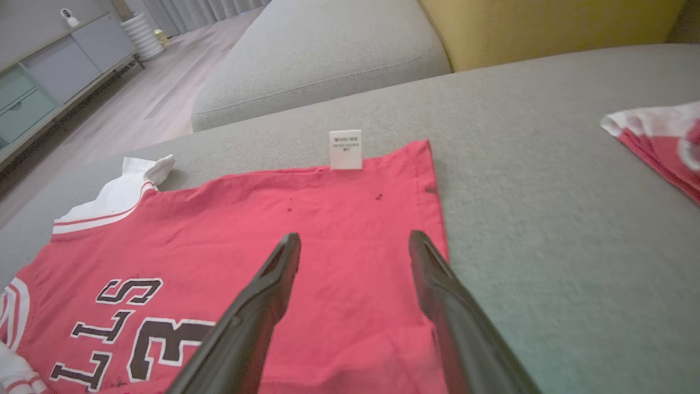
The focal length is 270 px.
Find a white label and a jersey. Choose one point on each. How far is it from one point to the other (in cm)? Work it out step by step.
White label: at (346, 149), depth ~ 22.3 cm
Jersey: at (338, 241), depth ~ 18.9 cm
Difference across the image ~ 7.3 cm
Depth difference = 22.3 - 18.9 = 3.4 cm
Straight-line distance = sqrt(difference across the image**2 + depth difference**2) = sqrt(7.3**2 + 3.4**2) = 8.1 cm
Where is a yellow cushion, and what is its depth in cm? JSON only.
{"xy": [547, 28], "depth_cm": 36.9}
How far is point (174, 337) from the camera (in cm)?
18.1
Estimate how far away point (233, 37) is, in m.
2.39
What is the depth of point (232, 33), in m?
2.52
